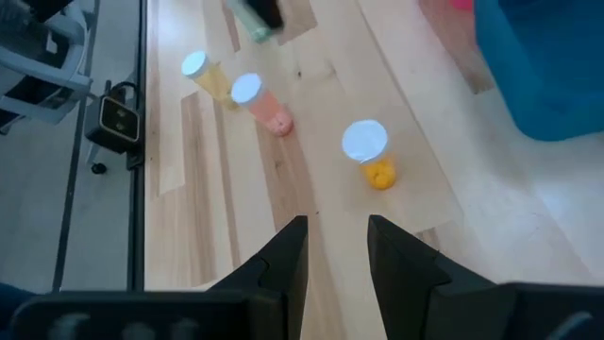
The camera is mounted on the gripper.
How much farther than pixel <190, 296> is pixel <222, 223> from the camera?
a: 60.7 cm
b: 23.4 cm
c: 97.8 cm
d: 37.6 cm
Answer: b: 23.4 cm
How much farther than pixel <486, 275> is pixel <373, 28> from the camera?
a: 18.6 cm
b: 10.1 cm
c: 5.5 cm
Answer: b: 10.1 cm
How much farther than pixel <343, 275> is pixel <149, 139> from the camera?
a: 13.7 cm
b: 23.8 cm
c: 7.9 cm
d: 41.2 cm
Answer: a: 13.7 cm
Distance, pixel <373, 28> to pixel <486, 275>?
a: 12.4 cm
b: 22.6 cm
Answer: b: 22.6 cm
How far is pixel <478, 42> from where the picture was taken?
a: 23.1 cm
b: 36.3 cm
c: 57.1 cm
d: 14.7 cm
Answer: a: 23.1 cm
what's the real distance pixel <343, 275> to pixel <222, 223>
a: 11.8 cm
b: 18.6 cm
c: 46.2 cm
d: 29.3 cm
Answer: a: 11.8 cm
